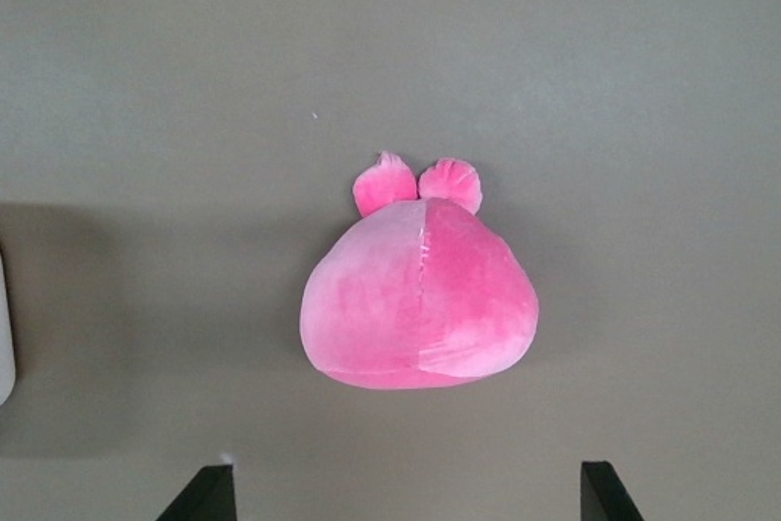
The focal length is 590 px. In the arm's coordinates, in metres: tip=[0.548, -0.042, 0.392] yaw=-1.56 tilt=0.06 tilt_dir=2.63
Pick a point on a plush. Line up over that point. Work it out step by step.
Plush: at (418, 303)
Going straight down, the gripper lands at: (439, 281)
Error right in the image: about -0.015 m
Error up in the image: about -0.015 m
Image right, in the arm's axes = (cos(yaw), sin(yaw)) = (cos(-1.56), sin(-1.56)) = (0.011, -1.000)
Image up, in the arm's axes = (-sin(yaw), cos(yaw)) = (1.000, 0.011)
Move = error right * image right + error up * image up = -0.015 * (0.011, -1.000) + (-0.015) * (1.000, 0.011) = (-0.015, 0.015) m
Target = tip + move = (0.548, -0.042) + (-0.015, 0.015) = (0.533, -0.027) m
Length of the move = sqrt((-0.015)^2 + 0.015^2) = 0.021 m
Lined up before moving (within 0.02 m)? 0.021 >= 0.02, so no
